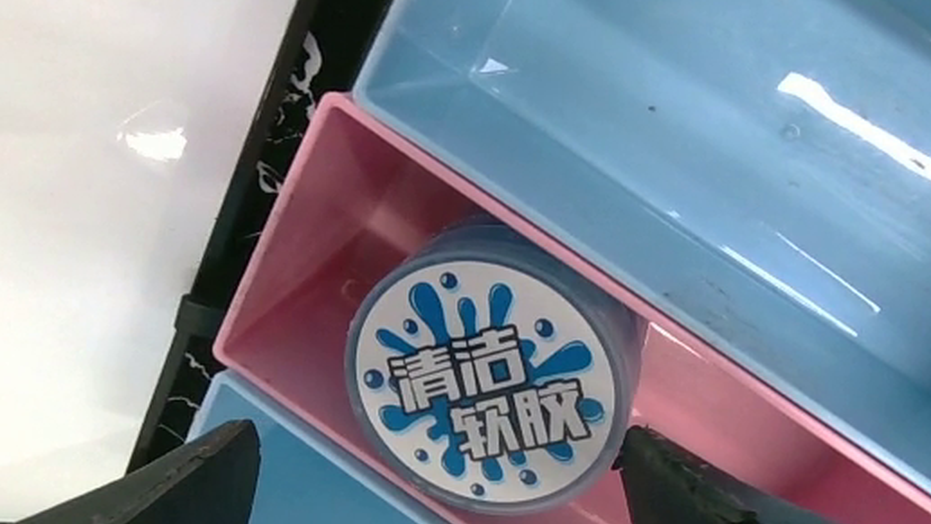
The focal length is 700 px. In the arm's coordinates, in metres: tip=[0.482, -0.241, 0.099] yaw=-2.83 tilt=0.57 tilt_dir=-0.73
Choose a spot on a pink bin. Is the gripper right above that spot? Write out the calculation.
Pink bin: at (364, 197)
Going straight down, the gripper lands at: (440, 434)
Gap right in the image ~ -0.040 m
Gap up in the image ~ 0.038 m
Image right, in the arm's axes = (cos(yaw), sin(yaw)) = (cos(-2.83), sin(-2.83)) = (-0.952, -0.307)
Image up, in the arm's axes = (-sin(yaw), cos(yaw)) = (0.307, -0.952)
Move = gap right * image right + gap up * image up = -0.040 * (-0.952, -0.307) + 0.038 * (0.307, -0.952) = (0.050, -0.024) m
New position = tip + move = (0.482, -0.241) + (0.050, -0.024) = (0.532, -0.265) m
Length of the move = sqrt(0.050**2 + (-0.024)**2) = 0.055 m
Lined up (within 0.02 m)? 0.055 >= 0.02, so no
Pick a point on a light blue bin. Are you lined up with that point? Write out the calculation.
Light blue bin: at (753, 103)
Going straight down, the gripper lands at: (440, 434)
Gap right in the image ~ 0.058 m
Gap up in the image ~ 0.065 m
Image right, in the arm's axes = (cos(yaw), sin(yaw)) = (cos(-2.83), sin(-2.83)) = (-0.952, -0.307)
Image up, in the arm's axes = (-sin(yaw), cos(yaw)) = (0.307, -0.952)
Move = gap right * image right + gap up * image up = 0.058 * (-0.952, -0.307) + 0.065 * (0.307, -0.952) = (-0.035, -0.080) m
New position = tip + move = (0.482, -0.241) + (-0.035, -0.080) = (0.447, -0.321) m
Length of the move = sqrt((-0.035)**2 + (-0.080)**2) = 0.087 m
Lined up (within 0.02 m)? 0.087 >= 0.02, so no
